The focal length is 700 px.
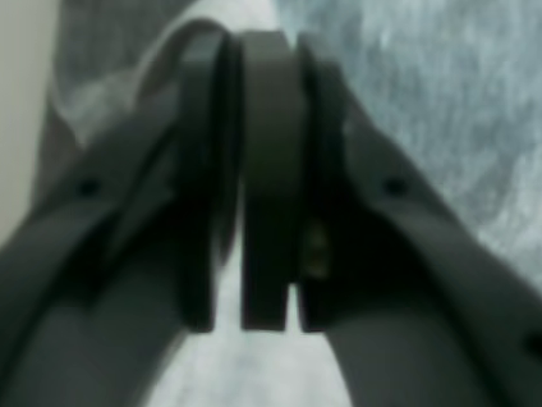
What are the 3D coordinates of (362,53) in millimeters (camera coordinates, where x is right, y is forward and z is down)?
(22, 166, -37)

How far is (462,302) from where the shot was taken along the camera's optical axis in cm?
6.9

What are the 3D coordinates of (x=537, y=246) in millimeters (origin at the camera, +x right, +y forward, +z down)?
(65, 173, 10)

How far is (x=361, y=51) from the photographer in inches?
6.52

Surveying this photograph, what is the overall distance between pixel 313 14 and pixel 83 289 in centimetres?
11.0

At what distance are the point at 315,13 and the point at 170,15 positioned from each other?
0.036m

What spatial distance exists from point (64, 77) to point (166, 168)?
9.0 cm

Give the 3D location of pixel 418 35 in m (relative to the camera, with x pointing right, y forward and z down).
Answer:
(0.036, 0.168, -0.042)

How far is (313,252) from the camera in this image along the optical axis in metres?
0.098

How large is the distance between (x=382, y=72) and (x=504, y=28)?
0.035m

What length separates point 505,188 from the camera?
16.8 cm

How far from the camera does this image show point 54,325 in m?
0.071

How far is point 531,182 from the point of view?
16.9cm

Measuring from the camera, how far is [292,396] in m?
0.185

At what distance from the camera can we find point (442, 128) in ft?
0.543

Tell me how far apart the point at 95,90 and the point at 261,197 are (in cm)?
9.3

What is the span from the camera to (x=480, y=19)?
172 mm
